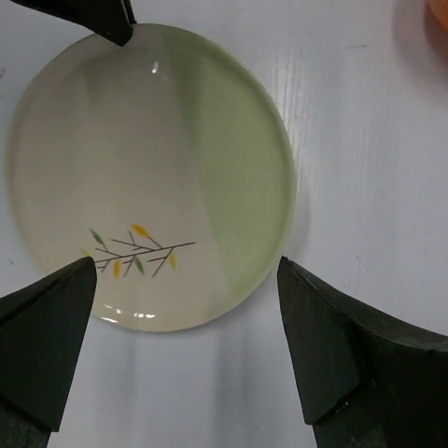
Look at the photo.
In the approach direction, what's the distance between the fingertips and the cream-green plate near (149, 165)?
about 5.0 inches
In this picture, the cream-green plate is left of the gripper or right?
left
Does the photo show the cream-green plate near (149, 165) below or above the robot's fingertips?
above
